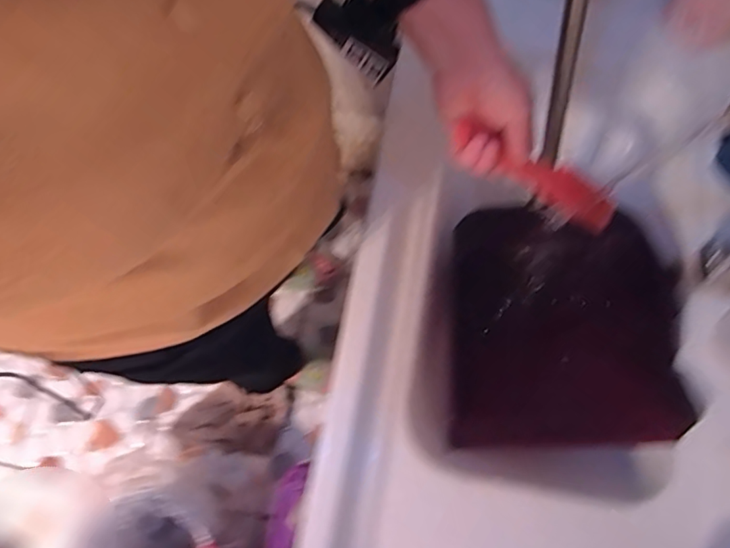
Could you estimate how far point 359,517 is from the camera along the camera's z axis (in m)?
0.45

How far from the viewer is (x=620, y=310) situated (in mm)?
534

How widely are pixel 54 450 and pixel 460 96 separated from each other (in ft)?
4.17

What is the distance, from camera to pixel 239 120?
0.668 ft

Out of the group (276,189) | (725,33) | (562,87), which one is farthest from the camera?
(725,33)

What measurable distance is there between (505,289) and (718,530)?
296mm

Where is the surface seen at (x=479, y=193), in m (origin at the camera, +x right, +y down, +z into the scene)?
(0.156, -0.109, 0.683)

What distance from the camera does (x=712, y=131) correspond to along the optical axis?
0.56 metres

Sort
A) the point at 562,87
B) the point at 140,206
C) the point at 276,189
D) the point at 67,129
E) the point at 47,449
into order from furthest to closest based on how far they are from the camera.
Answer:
the point at 47,449, the point at 562,87, the point at 276,189, the point at 140,206, the point at 67,129

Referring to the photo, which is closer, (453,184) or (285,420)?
(453,184)

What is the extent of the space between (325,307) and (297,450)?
36.9 centimetres

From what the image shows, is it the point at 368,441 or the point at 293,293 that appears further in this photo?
the point at 293,293

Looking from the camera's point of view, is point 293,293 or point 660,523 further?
point 293,293

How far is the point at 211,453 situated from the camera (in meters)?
1.17

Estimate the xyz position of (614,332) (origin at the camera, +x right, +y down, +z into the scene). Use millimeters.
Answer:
(264, 62, 531)

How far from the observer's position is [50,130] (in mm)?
145

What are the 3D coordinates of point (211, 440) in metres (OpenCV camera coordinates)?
(-0.359, 0.389, 1.170)

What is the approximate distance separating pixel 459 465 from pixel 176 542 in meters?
0.84

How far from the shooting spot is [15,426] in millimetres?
1199

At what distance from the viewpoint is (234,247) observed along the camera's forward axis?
31.5 cm

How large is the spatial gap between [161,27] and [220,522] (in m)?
1.06

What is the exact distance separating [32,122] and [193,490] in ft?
3.56

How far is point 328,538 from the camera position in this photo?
1.461ft
